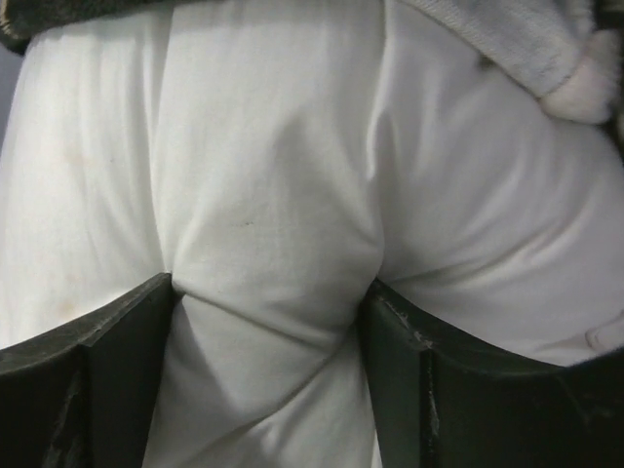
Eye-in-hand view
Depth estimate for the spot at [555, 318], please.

Approximately 12.5 cm.

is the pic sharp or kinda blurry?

It's fairly soft and blurry, with little fine detail visible.

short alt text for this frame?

Gripper pinching soft white fabric

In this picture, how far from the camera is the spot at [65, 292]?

13.4 cm, roughly.

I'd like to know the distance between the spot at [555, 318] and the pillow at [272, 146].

My estimate is 9.4 cm.

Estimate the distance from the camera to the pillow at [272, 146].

Approximately 10.7 cm.

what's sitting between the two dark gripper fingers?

A fold of soft white fabric is bunched up between the fingers.

